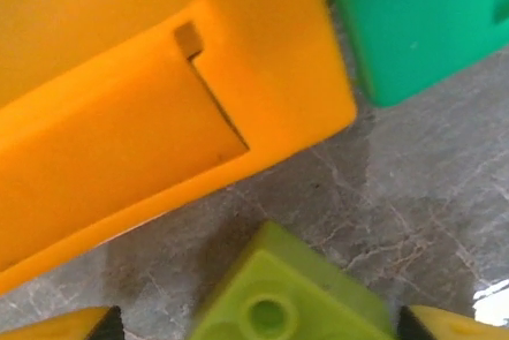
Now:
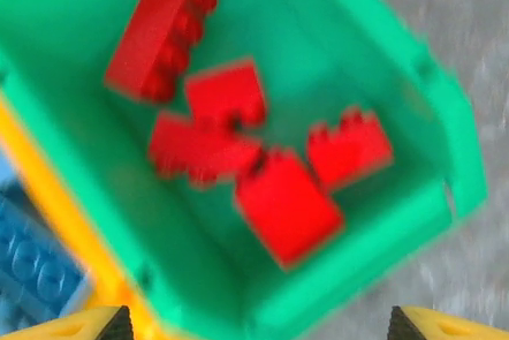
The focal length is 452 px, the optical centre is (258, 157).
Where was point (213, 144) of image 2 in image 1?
out of view
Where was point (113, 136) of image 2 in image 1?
out of view
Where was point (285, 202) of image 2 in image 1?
out of view
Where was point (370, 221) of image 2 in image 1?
out of view
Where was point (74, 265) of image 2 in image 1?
out of view
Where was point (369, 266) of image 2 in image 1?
out of view
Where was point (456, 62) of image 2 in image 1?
out of view
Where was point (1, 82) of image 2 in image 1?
out of view
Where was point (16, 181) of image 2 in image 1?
out of view
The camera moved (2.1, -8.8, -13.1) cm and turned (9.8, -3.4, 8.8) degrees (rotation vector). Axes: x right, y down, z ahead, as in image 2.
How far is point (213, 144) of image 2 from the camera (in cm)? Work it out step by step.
Same point in image 1: out of view, so can't triangulate
Depth by eye ≈ 19.4 cm
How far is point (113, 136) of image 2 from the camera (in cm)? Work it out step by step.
Same point in image 1: out of view, so can't triangulate
Depth by eye ≈ 19.8 cm
